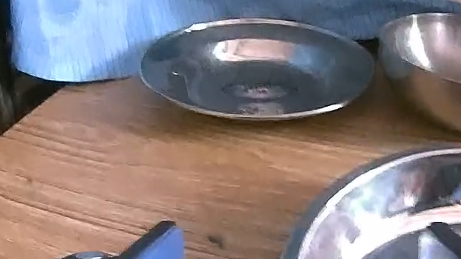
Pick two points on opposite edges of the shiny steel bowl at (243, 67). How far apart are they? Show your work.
True span ≈ 15.8 cm
Edges: (141, 64), (373, 74)
Apparent span = √((373 − 141)² + (74 − 64)²) = 232 px
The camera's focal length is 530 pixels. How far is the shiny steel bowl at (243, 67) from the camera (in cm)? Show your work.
Distance = focal length × true span / apparent span = 530 × 15.8 / 232 = 36.1 cm
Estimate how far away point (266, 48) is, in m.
0.41
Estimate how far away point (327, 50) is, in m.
0.40
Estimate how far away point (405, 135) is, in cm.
32.8
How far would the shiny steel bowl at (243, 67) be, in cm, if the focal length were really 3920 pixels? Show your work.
Distance = focal length × true span / apparent span = 3920 × 15.8 / 232 = 267.0 cm
